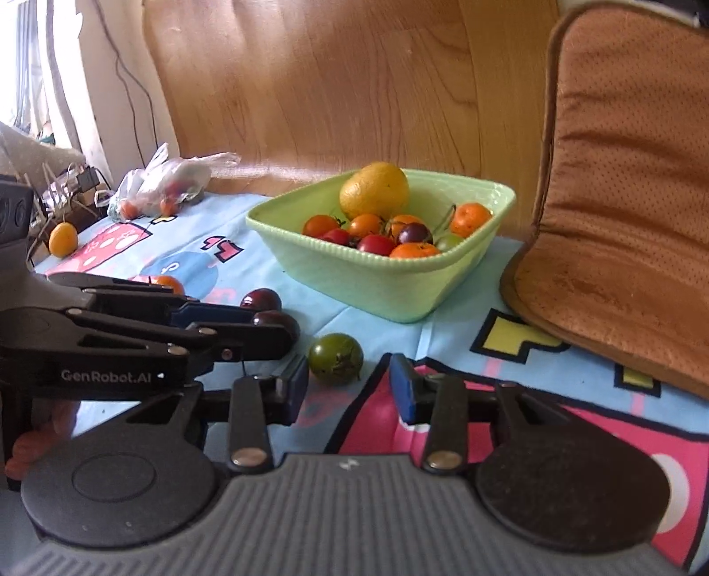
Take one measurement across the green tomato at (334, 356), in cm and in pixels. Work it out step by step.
Actual size ~ 2.7 cm
Endpoints: (330, 333), (341, 385)
Apparent size = sqrt((341 - 330)**2 + (385 - 333)**2) = 53 px
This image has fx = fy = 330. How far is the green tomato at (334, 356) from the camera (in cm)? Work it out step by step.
Depth = focal length * actual size / apparent size = 330 * 2.7 / 53 = 16.8 cm
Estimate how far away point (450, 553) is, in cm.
3.3
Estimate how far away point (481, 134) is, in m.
0.281
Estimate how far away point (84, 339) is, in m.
0.088
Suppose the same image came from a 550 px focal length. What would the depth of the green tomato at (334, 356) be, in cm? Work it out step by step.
Depth = focal length * actual size / apparent size = 550 * 2.7 / 53 = 28.0 cm
